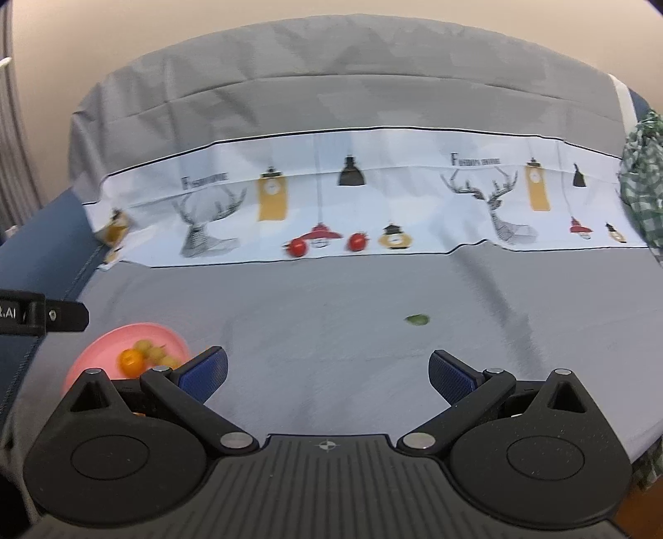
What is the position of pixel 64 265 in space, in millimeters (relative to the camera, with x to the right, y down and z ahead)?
(-508, -25, 436)

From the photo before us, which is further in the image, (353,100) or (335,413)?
(353,100)

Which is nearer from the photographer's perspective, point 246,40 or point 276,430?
point 276,430

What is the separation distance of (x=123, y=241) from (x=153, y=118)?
0.288 metres

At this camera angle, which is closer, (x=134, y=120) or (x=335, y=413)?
(x=335, y=413)

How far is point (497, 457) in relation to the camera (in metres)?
0.047

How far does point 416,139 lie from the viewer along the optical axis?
2.007 feet

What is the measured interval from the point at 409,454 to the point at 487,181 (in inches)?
27.36

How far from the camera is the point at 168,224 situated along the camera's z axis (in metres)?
0.636

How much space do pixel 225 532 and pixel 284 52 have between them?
2.328ft

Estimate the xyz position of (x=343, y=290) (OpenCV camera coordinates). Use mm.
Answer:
(21, 18, 457)

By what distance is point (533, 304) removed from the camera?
0.387m

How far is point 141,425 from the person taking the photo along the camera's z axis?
5.6 cm

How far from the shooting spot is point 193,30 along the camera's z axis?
549mm

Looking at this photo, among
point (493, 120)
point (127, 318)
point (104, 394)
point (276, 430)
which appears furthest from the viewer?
point (493, 120)

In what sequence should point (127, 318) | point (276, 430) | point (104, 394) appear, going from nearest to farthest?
point (104, 394)
point (276, 430)
point (127, 318)

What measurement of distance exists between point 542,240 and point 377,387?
1.571 ft

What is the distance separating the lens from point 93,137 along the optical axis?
0.518m

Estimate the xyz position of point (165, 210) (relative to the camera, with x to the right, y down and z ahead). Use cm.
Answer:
(-37.9, -15.6, 63.8)

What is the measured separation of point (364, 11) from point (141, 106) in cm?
57.2

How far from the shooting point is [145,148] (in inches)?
22.06

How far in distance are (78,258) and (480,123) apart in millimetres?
928

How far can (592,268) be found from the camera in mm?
453
